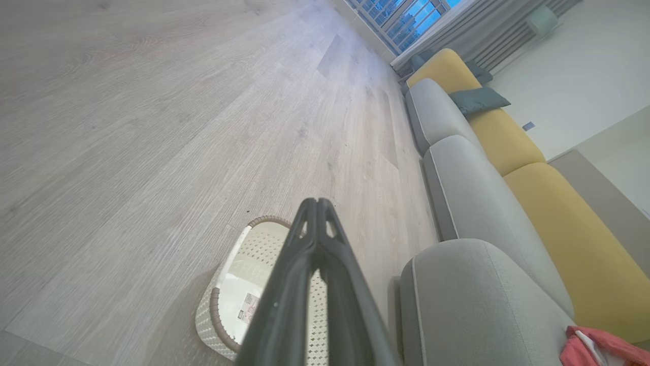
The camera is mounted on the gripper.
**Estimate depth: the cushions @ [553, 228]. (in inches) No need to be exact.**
I'd say 58 in.

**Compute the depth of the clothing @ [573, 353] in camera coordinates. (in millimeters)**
I'd estimate 502 mm.

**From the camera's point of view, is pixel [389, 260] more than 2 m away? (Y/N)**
N

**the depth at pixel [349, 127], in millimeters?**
Looks like 1403 mm.

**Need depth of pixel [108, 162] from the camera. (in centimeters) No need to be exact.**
I'd estimate 49 cm.

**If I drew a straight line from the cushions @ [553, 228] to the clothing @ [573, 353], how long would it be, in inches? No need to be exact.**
Around 51 in.

